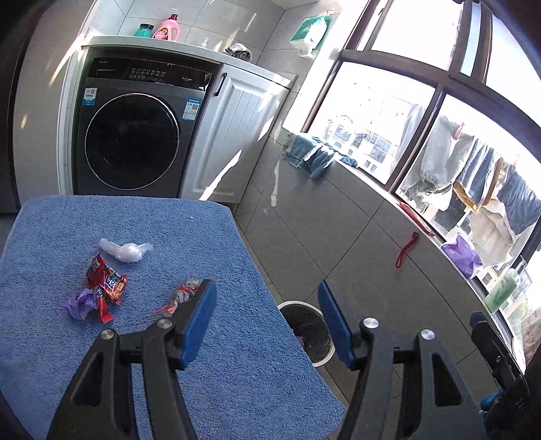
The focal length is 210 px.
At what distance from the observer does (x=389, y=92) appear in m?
0.674

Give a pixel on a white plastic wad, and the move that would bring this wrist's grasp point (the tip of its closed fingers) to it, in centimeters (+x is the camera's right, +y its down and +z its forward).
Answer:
[124, 250], offset (-24.5, 0.5, 16.5)

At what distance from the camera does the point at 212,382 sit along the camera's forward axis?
0.222m

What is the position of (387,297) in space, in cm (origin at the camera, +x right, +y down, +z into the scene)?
(40.0, 23.0, 58.1)

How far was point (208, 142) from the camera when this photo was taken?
0.986 meters

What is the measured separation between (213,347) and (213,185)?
103.6cm

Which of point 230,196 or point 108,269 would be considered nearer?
point 108,269

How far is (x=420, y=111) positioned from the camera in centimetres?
57.3

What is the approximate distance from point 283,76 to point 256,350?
4.238ft

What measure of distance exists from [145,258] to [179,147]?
73.7cm

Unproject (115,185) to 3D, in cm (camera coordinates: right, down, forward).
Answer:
(-75.5, -21.2, 81.3)

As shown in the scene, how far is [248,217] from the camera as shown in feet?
4.231

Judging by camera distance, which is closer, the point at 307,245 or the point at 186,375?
the point at 186,375

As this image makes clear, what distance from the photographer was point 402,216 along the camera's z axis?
0.551 m

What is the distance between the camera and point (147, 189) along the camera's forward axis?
3.026 feet

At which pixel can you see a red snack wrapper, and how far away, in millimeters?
[106, 283], 223 millimeters

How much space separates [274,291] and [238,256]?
66.6cm

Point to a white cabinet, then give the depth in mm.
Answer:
[233, 135], 1024 mm

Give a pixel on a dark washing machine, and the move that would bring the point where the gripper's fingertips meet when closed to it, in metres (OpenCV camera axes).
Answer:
(131,142), offset (-0.616, -0.422, 0.606)

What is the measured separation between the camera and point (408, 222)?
53.6 centimetres

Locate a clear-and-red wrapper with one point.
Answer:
[180, 296]

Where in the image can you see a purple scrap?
(79, 305)
